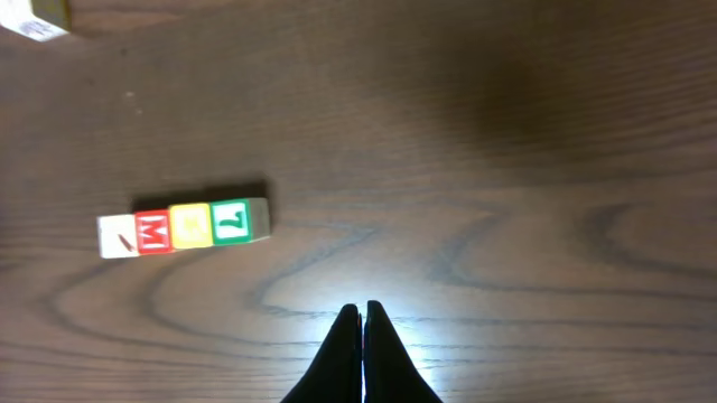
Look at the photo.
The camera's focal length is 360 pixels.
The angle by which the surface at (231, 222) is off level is 0 degrees.
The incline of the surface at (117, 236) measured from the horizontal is 0 degrees.
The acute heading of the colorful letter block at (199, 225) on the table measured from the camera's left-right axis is 8 degrees.
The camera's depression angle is 80 degrees.
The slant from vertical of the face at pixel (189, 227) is 88 degrees.
